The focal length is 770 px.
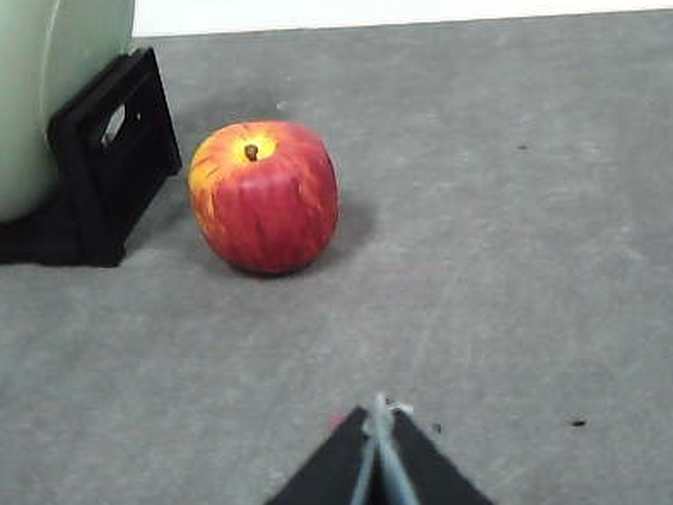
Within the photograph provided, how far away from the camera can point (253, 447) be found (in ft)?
0.946

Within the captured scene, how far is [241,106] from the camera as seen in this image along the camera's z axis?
58.5cm

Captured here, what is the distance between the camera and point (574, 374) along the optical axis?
0.989 ft

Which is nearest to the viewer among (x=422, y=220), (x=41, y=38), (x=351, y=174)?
(x=41, y=38)

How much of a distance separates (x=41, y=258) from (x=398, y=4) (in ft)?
1.421

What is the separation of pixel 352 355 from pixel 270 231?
0.072m

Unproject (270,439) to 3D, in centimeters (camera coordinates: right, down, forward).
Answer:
(-2.5, 7.1, 29.1)

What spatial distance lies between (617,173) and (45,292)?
1.038 ft

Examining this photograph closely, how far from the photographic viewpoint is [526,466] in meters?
0.265

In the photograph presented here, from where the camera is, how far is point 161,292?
38.3 cm

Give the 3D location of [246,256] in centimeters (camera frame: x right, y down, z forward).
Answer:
(-4.2, 0.2, 36.8)

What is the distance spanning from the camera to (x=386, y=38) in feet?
2.259

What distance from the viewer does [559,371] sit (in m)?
0.305

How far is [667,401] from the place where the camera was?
28.3 cm

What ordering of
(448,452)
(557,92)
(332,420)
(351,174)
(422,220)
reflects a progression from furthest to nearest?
(557,92) > (351,174) > (422,220) > (332,420) > (448,452)

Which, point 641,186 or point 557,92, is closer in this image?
point 641,186

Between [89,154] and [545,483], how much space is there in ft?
0.865

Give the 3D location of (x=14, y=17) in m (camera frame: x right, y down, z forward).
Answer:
(-0.132, -0.096, 0.330)

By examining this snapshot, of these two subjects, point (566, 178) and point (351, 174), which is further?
point (351, 174)

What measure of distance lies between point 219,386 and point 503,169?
227 millimetres

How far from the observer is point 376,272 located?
0.379 metres

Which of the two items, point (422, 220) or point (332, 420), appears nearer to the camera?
point (332, 420)

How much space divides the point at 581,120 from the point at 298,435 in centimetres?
31.9
